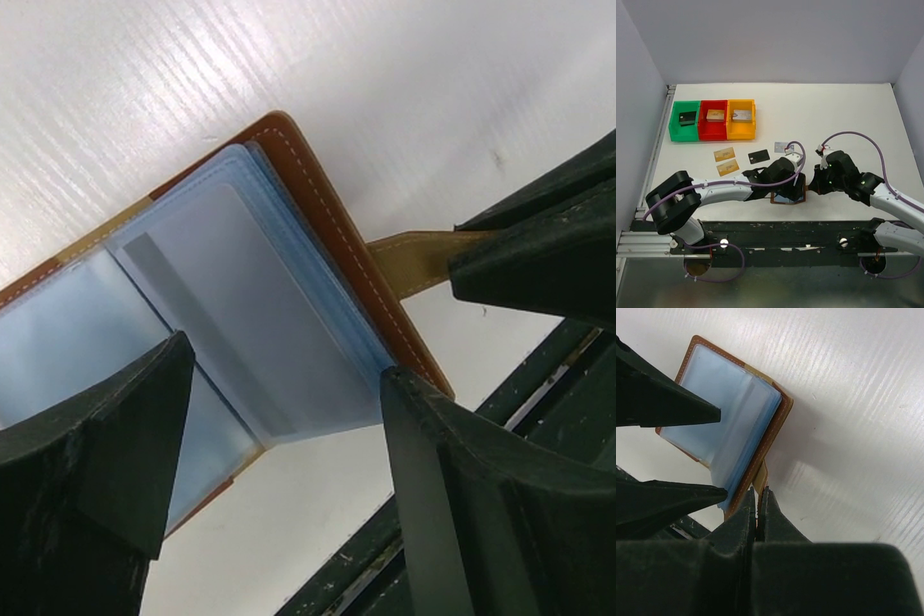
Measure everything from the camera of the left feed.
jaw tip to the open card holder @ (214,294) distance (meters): 0.034
